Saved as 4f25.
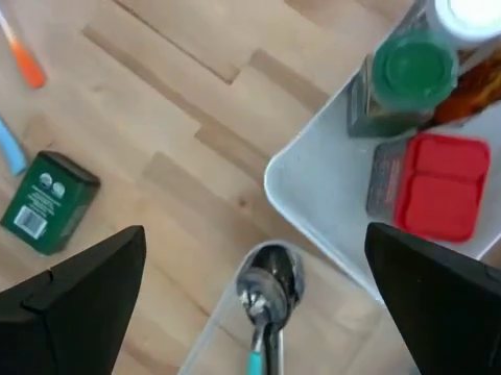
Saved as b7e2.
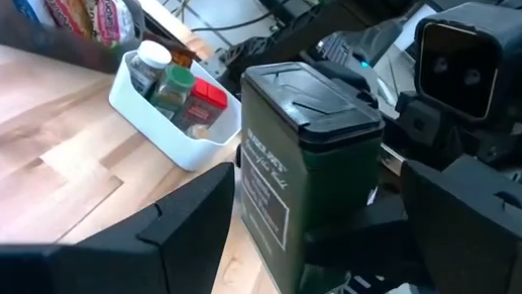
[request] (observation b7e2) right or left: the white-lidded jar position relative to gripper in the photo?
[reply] left
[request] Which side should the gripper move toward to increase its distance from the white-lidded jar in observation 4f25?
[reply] left
